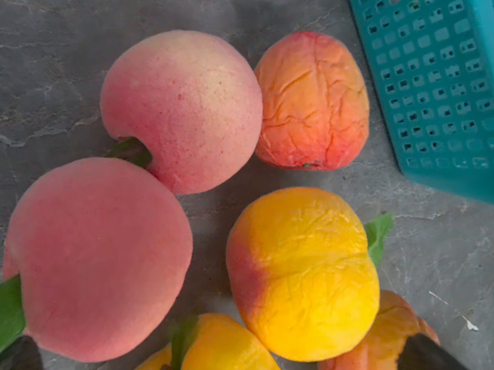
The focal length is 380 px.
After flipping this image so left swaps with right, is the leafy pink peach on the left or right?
right
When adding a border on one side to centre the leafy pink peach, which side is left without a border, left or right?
right
